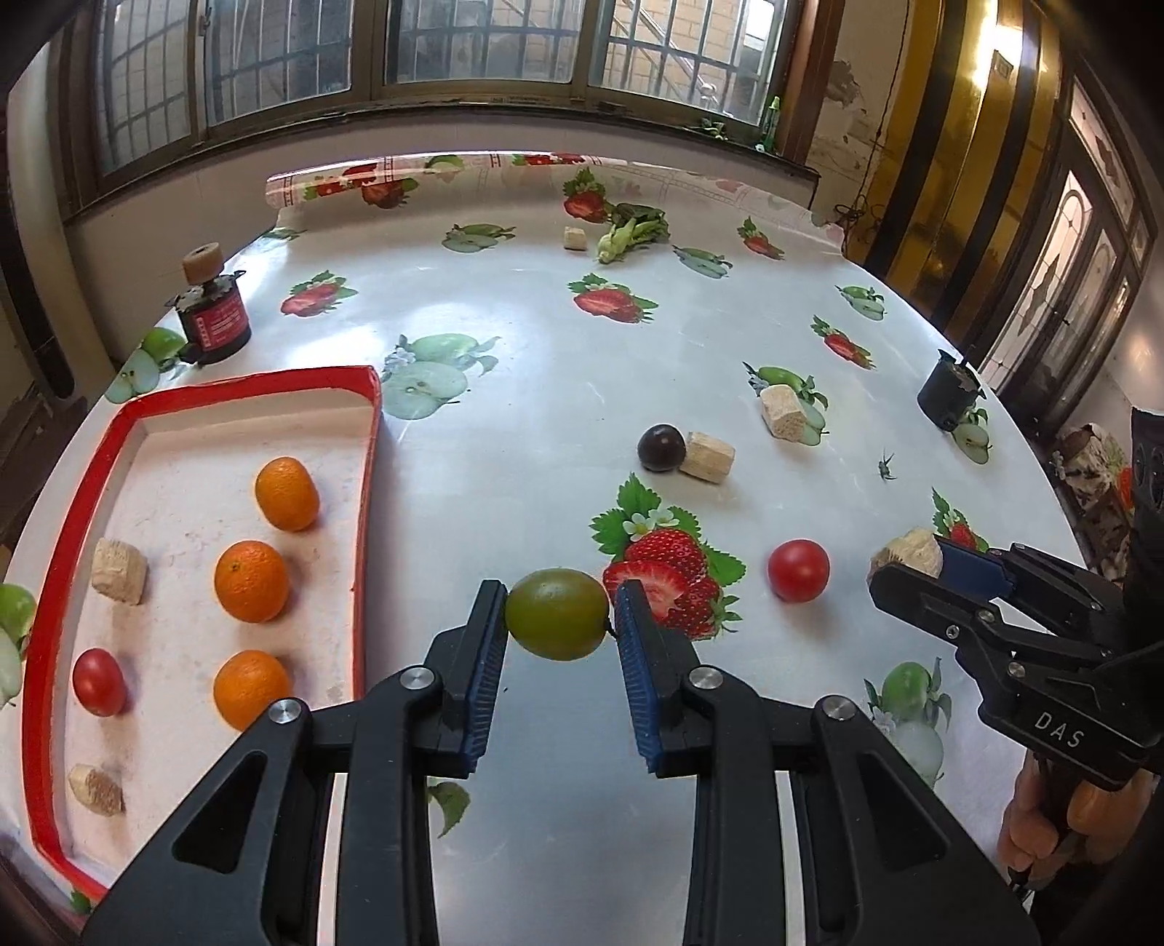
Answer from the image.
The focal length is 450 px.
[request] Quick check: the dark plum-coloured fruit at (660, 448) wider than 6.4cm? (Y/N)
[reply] N
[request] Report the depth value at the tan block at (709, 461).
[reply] About 23.4cm from the camera.
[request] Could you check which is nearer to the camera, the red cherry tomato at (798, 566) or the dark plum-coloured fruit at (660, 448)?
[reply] That would be the red cherry tomato.
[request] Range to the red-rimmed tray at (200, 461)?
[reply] Roughly 21.1cm.
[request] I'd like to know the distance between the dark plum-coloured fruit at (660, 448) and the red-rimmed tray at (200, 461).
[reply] I'd say 27.5cm.
